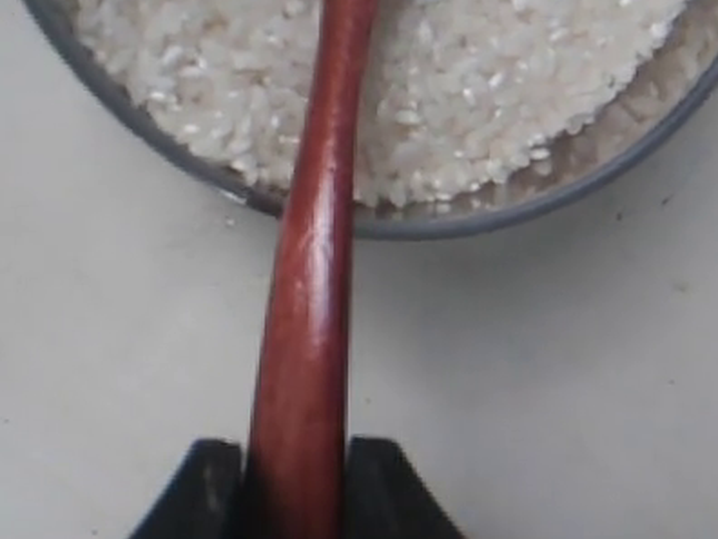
> Is the point at 349,151 nearer than 7 in to the camera or not? (Y/N)
Y
> What distance is the point at 207,298 from the camera at? Give it in inches.
~8.0 in
> Between the point at 497,186 and the point at 474,365, how far is it? Give it in inches.
~3.2 in
> What's the z-distance of the point at 702,467 from the camera? Give it in inches.
~10.4 in
> I'd like to know the distance between the point at 207,298 and the point at 349,151. Give it in inches.
~3.8 in
> In three-dimensional space, how far apart are the point at 28,472 and the point at 472,287? Give it in inches.
~4.5 in
> Which of the two, the point at 497,186 or the point at 472,287, is further from the camera?
the point at 472,287
